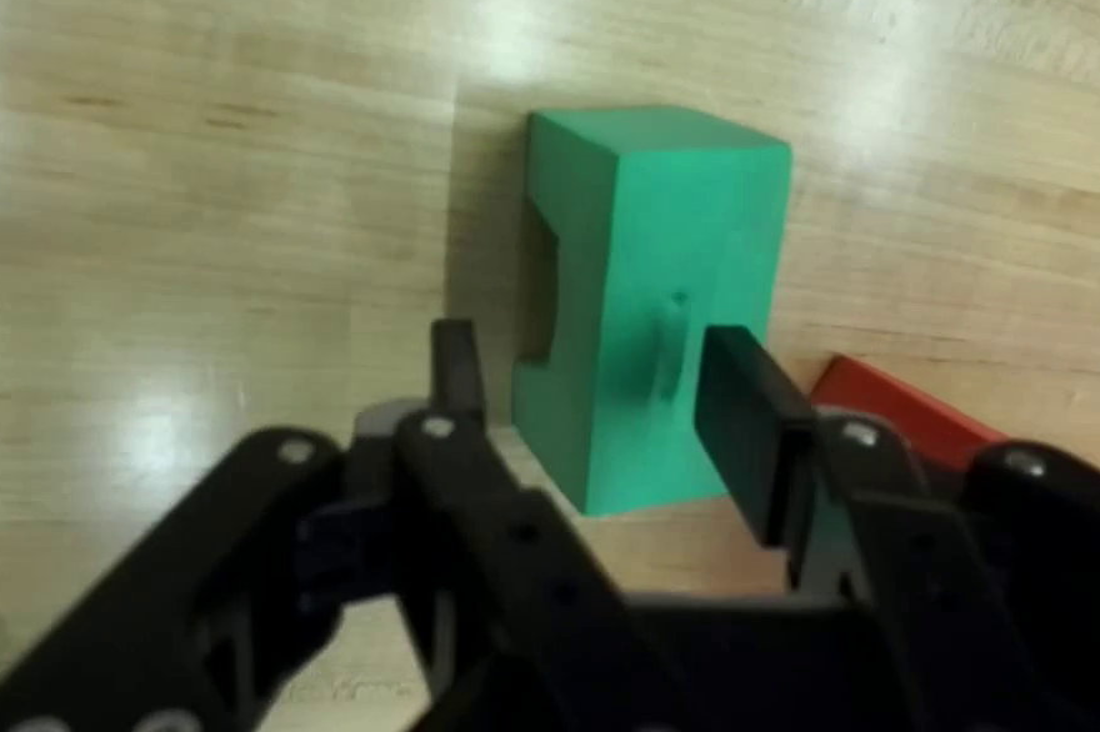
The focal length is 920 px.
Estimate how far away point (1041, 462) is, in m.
0.118
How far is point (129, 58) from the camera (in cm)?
16.0
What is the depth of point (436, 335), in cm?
15.5
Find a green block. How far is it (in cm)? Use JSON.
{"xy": [656, 184], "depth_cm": 15.6}
